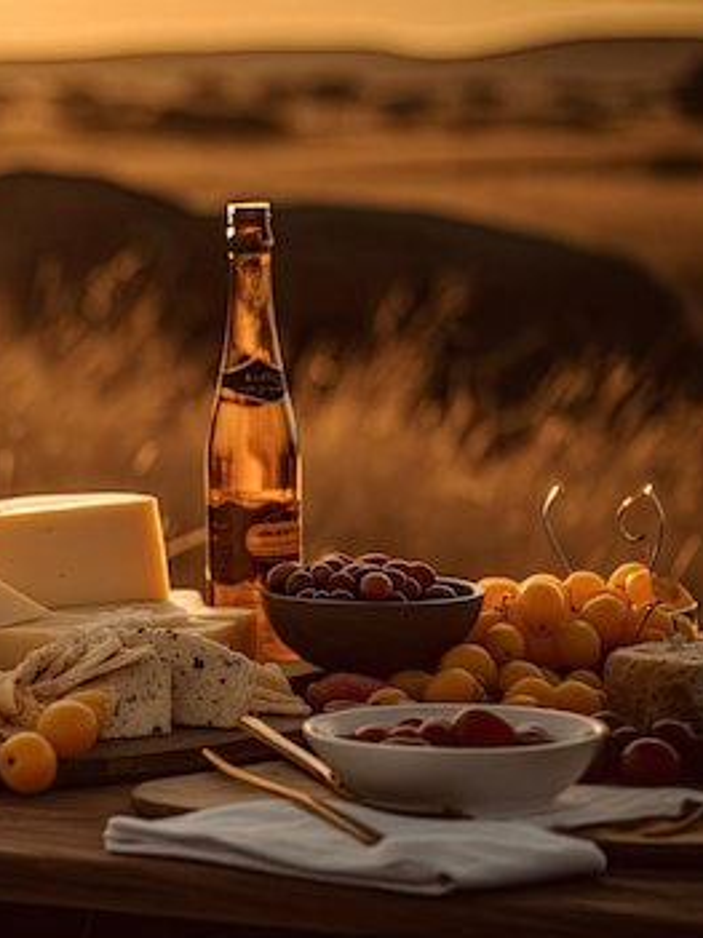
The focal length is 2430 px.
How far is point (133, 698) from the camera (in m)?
2.562
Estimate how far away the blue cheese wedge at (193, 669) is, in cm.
261.1
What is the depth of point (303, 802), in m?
2.195
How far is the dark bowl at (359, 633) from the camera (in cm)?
277.9
